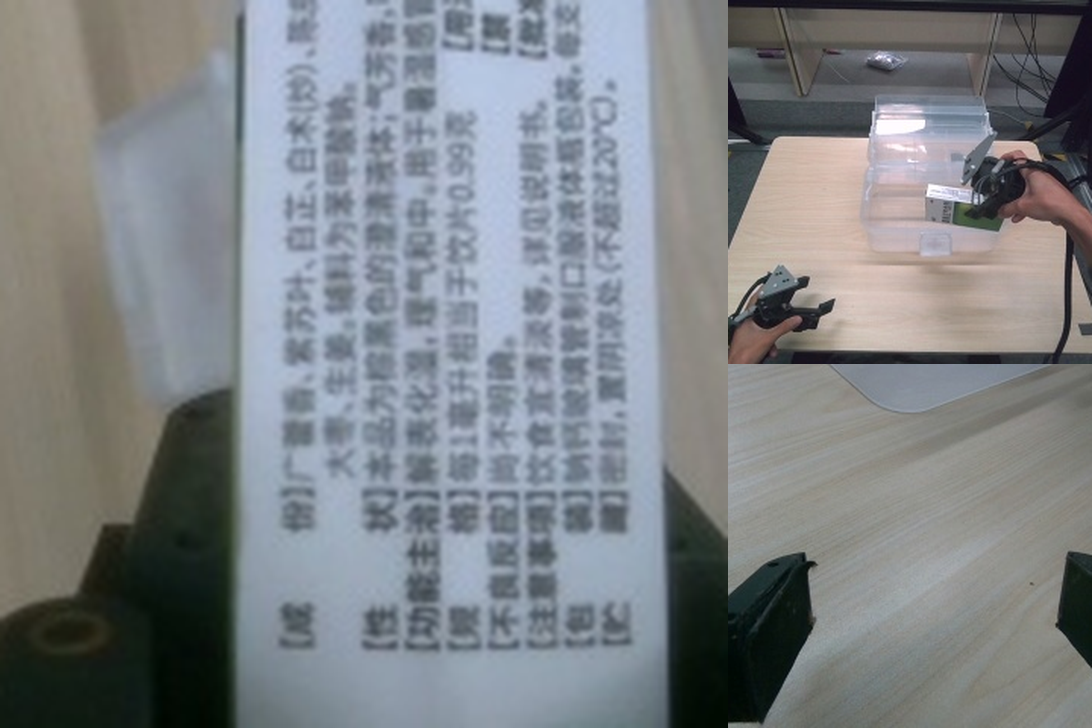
Q: For the point at (605, 642) and the point at (131, 151), whose distance to the camera is larger?
A: point at (131, 151)
Q: I need to know which is nearer the camera, the point at (67, 308) or the point at (387, 591).
A: point at (387, 591)
Q: What depth does the camera see the point at (122, 628) at in inches? Leave out the unit.
A: 3
Q: please estimate depth for the point at (117, 512)
(Unit: inches) Leave out the unit.
A: 11
